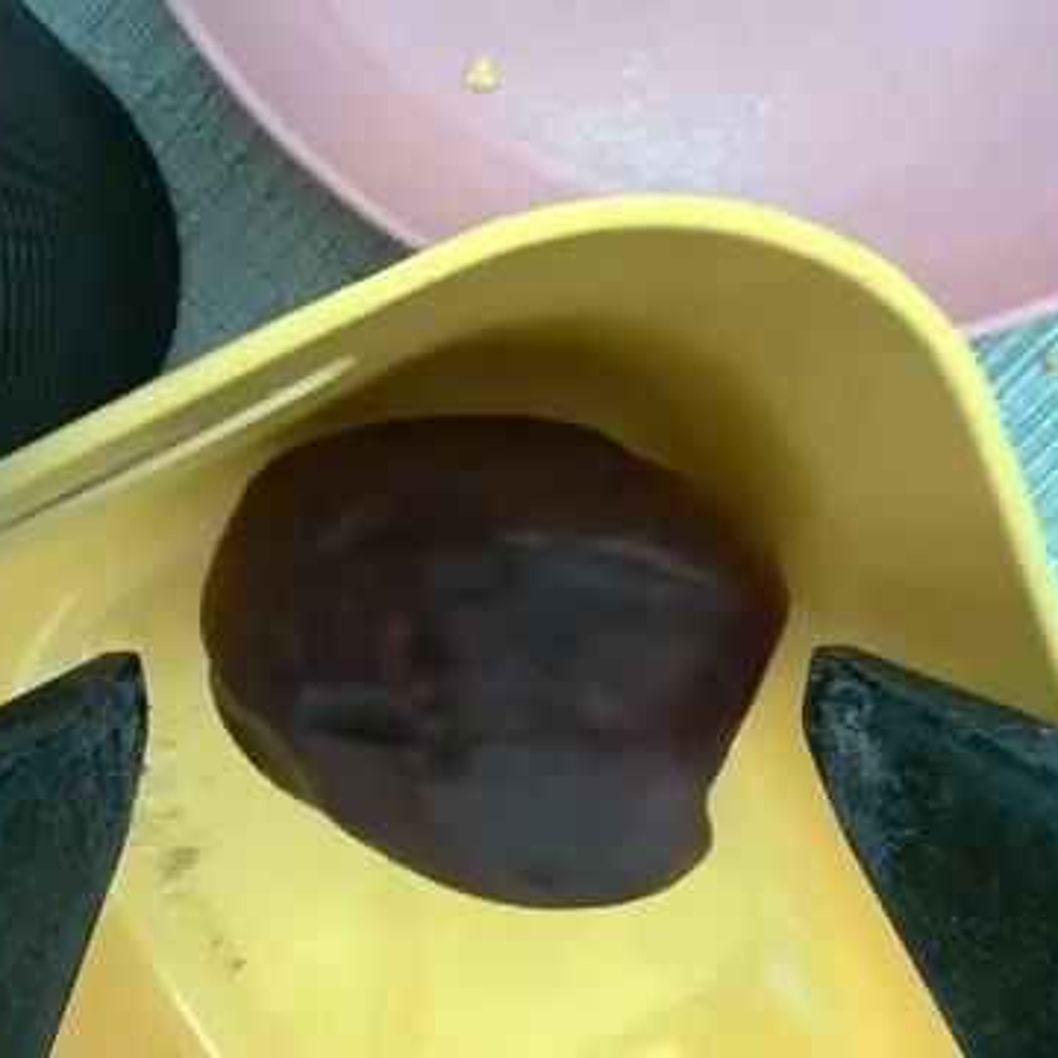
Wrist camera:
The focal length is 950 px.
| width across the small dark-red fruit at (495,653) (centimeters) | 7.0 |
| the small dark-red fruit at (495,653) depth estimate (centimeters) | 11.0 |
